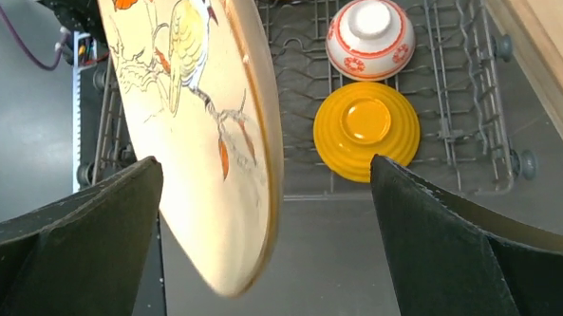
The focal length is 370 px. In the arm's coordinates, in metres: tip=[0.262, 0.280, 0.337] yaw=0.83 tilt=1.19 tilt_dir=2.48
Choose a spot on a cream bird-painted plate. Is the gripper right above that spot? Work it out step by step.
Cream bird-painted plate: pixel (190, 48)
Where the gripper would land: (265, 164)
Error right in the picture ~ -0.035 m
Error up in the picture ~ 0.053 m
Picture right, in the arm's axes = (cos(yaw), sin(yaw)) = (cos(0.83), sin(0.83)) = (0.675, 0.738)
Picture up, in the arm's axes = (-sin(yaw), cos(yaw)) = (-0.738, 0.675)
Move = error right * picture right + error up * picture up = -0.035 * (0.675, 0.738) + 0.053 * (-0.738, 0.675) = (-0.063, 0.010) m
Target = tip + move = (0.262, 0.280) + (-0.063, 0.010) = (0.199, 0.290) m
Distance to move = sqrt((-0.063)**2 + 0.010**2) = 0.064 m
Lined up (within 0.02 m)? 0.064 >= 0.02, so no
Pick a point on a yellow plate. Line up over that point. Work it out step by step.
Yellow plate: pixel (366, 120)
Where the gripper would land: (265, 164)
Error right in the picture ~ 0.059 m
Error up in the picture ~ 0.095 m
Picture right, in the arm's axes = (cos(yaw), sin(yaw)) = (cos(0.83), sin(0.83)) = (0.675, 0.738)
Picture up, in the arm's axes = (-sin(yaw), cos(yaw)) = (-0.738, 0.675)
Move = error right * picture right + error up * picture up = 0.059 * (0.675, 0.738) + 0.095 * (-0.738, 0.675) = (-0.030, 0.108) m
Target = tip + move = (0.262, 0.280) + (-0.030, 0.108) = (0.232, 0.388) m
Distance to move = sqrt((-0.030)**2 + 0.108**2) = 0.112 m
Lined up before the move (within 0.02 m)? 0.112 >= 0.02, so no
